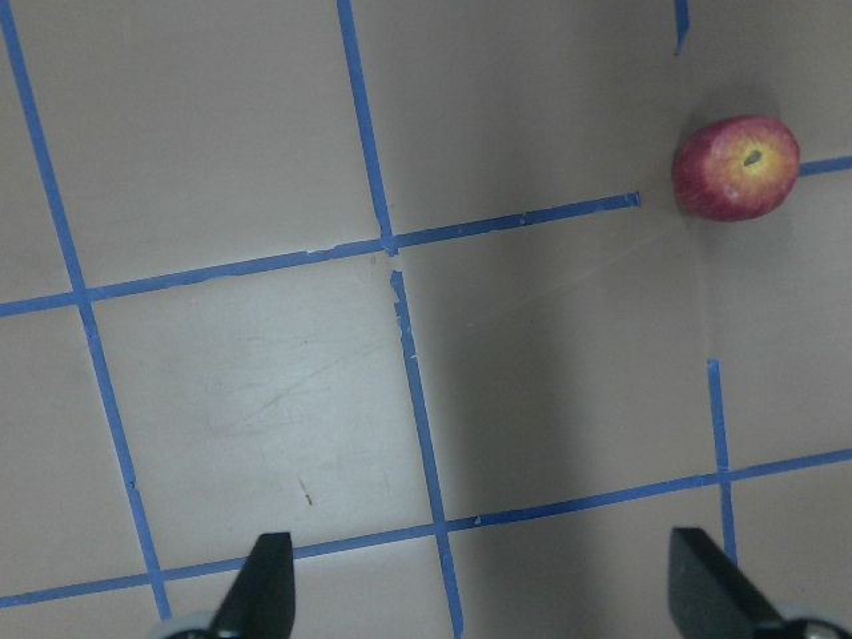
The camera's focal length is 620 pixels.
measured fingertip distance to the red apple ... 35.2 cm
